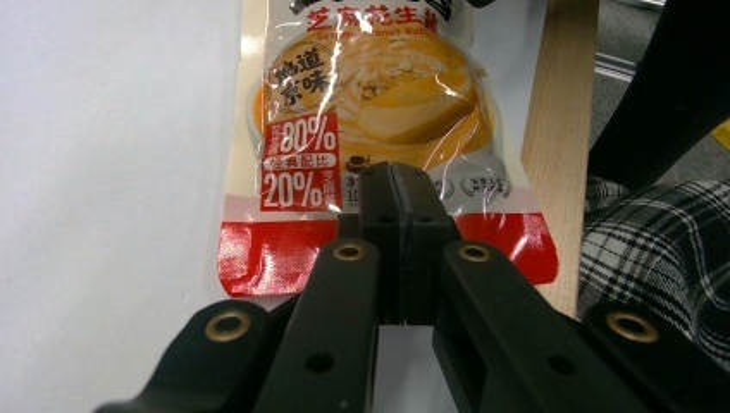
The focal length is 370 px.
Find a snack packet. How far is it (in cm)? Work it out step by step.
Pixel: (369, 93)
Opposite edges: (233, 149), (506, 137)
Span in the image = √((506 - 233)² + (149 - 137)²) = 273 px
Real span ≈ 8.0 cm
Depth = focal length · real span / span in the image = 370 · 8.0 / 273 = 10.8 cm
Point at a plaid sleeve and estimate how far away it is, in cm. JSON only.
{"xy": [655, 253], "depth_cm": 17.3}
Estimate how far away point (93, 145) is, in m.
0.120
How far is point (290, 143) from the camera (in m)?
0.098
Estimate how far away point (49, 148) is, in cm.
11.8
